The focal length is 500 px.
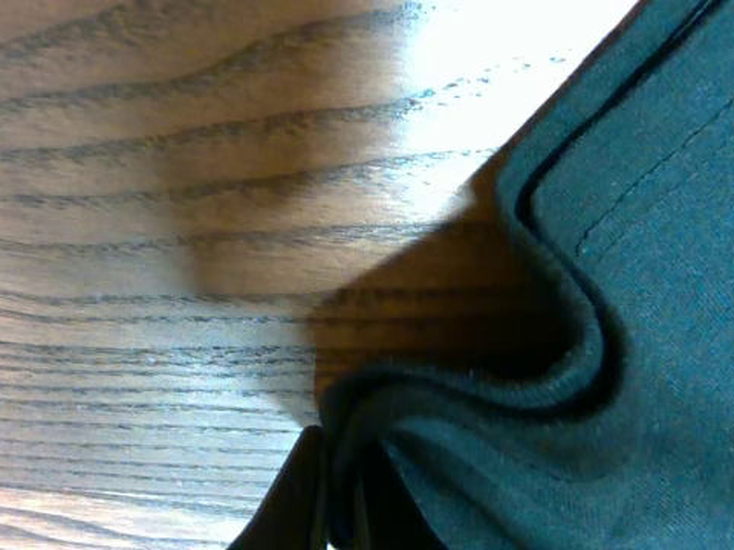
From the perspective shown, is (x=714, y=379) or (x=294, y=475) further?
(x=714, y=379)

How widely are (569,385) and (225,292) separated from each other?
6.3 cm

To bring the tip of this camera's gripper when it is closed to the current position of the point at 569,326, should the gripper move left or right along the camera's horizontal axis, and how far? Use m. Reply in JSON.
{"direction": "right", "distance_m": 0.041}

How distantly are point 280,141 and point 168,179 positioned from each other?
1.9 cm

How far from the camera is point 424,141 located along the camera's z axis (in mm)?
76

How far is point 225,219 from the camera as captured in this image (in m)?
0.080

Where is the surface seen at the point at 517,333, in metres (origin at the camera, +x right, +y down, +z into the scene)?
(0.027, 0.011, 0.092)

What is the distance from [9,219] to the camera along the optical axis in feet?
0.254

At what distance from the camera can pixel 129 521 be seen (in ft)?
0.366

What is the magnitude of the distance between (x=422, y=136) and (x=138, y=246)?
50mm

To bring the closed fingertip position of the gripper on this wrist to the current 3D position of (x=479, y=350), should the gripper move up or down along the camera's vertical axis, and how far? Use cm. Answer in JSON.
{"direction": "up", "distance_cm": 2.0}

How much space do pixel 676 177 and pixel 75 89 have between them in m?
0.089

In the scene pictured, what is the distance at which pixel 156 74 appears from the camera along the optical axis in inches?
2.72

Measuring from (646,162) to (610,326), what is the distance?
0.091ft

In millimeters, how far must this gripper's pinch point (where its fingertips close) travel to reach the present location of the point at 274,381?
18

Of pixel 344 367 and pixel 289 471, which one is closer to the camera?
pixel 289 471

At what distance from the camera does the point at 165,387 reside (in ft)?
0.310

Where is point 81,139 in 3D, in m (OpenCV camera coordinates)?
(-0.043, -0.020, 0.073)

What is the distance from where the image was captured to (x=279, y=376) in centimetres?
9.5

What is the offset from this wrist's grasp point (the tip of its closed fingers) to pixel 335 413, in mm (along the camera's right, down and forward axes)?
(0, -7, 0)

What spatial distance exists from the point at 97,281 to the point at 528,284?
0.074 m

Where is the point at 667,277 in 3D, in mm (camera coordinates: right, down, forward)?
(49, 0, 83)

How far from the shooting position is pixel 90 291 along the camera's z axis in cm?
8.4

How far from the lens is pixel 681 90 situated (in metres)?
0.071

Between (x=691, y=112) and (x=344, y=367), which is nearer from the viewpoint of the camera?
(x=691, y=112)
